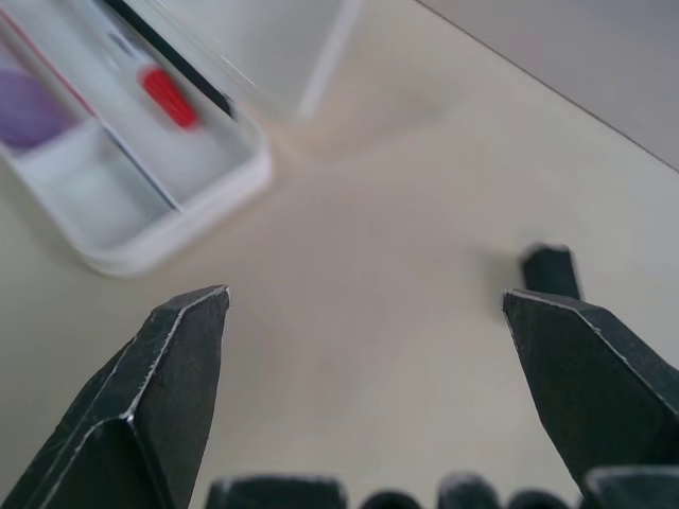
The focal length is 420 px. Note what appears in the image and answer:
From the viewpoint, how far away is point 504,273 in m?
0.172

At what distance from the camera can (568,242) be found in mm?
181

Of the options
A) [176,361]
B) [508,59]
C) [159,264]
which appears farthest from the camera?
[508,59]

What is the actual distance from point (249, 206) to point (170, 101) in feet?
0.205

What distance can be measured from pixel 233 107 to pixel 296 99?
0.101 ft

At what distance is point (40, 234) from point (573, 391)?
0.615ft

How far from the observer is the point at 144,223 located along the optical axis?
0.550 feet

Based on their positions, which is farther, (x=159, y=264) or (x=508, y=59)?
(x=508, y=59)

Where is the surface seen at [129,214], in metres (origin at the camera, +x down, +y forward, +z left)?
(-0.016, 0.169, 0.083)

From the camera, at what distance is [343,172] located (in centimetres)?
18.6

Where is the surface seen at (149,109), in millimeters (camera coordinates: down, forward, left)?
(-67, 192, 86)

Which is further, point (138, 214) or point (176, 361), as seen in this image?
point (138, 214)

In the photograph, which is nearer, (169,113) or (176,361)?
(176,361)

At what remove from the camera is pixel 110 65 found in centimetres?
20.0

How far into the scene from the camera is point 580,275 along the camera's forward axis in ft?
0.572

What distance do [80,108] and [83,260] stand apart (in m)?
0.077

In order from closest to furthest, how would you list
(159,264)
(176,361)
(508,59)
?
(176,361) < (159,264) < (508,59)

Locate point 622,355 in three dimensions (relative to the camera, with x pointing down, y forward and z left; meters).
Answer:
(0.015, 0.064, -0.044)

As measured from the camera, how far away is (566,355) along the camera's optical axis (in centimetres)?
7.6

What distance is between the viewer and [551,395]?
3.20 inches

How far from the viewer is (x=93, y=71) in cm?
19.9

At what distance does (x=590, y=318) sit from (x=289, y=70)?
14.7cm

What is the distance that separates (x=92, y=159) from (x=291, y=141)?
3.37 inches
